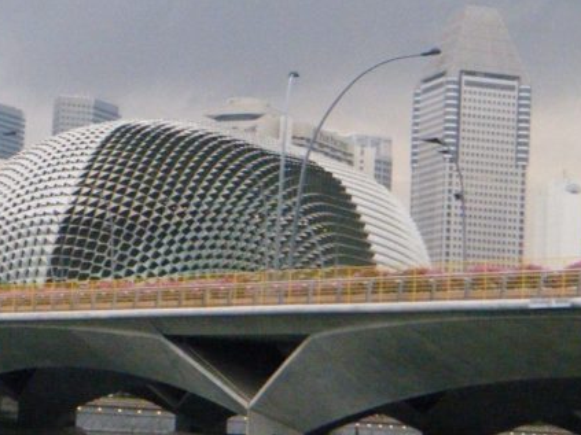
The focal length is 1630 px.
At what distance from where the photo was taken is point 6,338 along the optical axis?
5796 cm

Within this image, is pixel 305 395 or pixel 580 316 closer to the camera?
pixel 580 316

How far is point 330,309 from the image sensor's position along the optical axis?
44687mm

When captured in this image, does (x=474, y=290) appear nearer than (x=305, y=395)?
Yes

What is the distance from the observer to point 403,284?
142 feet

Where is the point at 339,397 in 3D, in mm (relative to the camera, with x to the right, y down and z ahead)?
(1472, 5403, 49182)

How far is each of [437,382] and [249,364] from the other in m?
10.6

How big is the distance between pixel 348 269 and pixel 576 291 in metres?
10.5

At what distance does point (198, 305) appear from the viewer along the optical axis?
49.7m

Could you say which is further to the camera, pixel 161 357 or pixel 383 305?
pixel 161 357

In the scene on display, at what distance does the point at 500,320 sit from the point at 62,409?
120 feet

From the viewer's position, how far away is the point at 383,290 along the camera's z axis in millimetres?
44043

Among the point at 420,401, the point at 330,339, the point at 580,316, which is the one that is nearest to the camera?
the point at 580,316

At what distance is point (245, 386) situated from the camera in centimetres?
5289

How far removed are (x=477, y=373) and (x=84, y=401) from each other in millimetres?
30035

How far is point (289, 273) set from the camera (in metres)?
47.7

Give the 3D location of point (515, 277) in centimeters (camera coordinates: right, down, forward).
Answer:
(549, 148, 4036)

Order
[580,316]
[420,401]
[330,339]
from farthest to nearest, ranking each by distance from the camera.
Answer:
[420,401] > [330,339] > [580,316]

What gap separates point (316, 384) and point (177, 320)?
4.85 metres

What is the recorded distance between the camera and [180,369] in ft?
174

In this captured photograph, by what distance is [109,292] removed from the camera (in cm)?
5267

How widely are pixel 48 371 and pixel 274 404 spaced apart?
1893 centimetres

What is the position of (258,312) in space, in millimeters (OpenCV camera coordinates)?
(-925, 2765, 47536)
